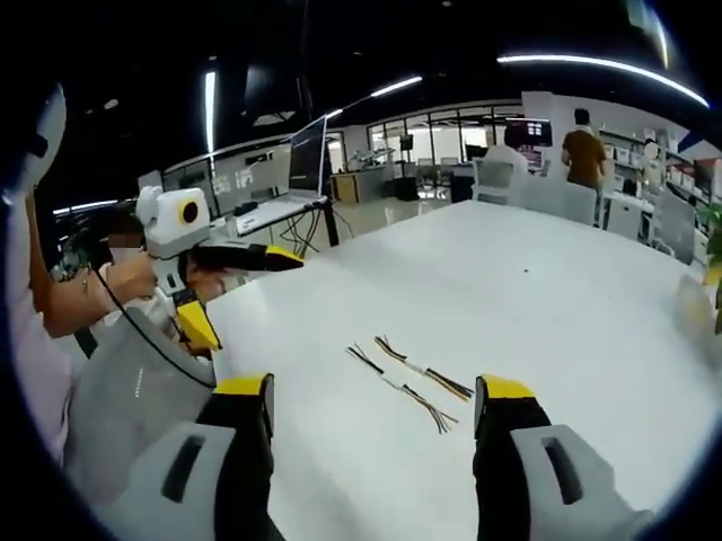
How far away does pixel (307, 108) sit from the point where this was shot?
Answer: Around 636 mm
How far away from the viewer does pixel (459, 470) sit?
Answer: Around 154 mm
What is the Euclidean distance between pixel (307, 108) and pixel (459, 470)?
Answer: Around 927 mm
Camera distance of pixel (524, 422)?
Answer: Around 61 mm
Measure the straight-line distance from pixel (386, 469) to pixel (564, 337).
Answer: Around 307 mm
So is pixel (459, 273) further from the camera than 200 mm, would you say? (yes/no)
Answer: Yes
